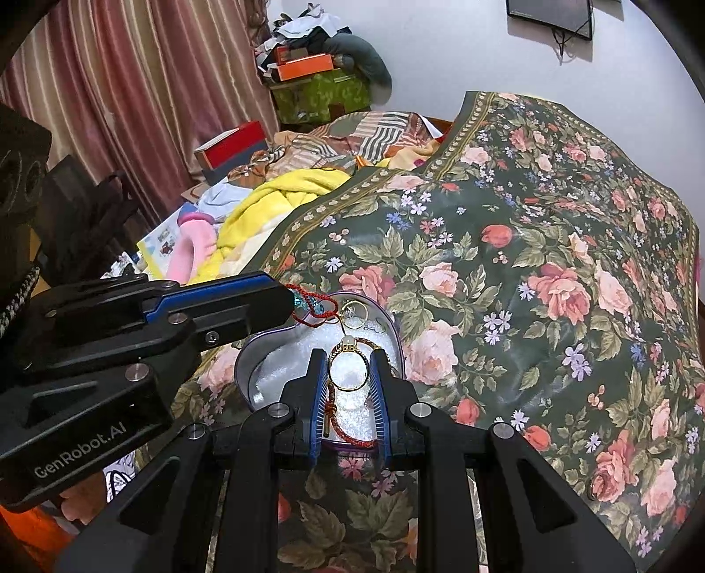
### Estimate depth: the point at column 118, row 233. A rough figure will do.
It's about 104 centimeters away.

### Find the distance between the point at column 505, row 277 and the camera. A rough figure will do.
It's roughly 19 centimeters from the lens.

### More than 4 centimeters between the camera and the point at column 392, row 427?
Yes

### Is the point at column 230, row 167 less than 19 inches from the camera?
No

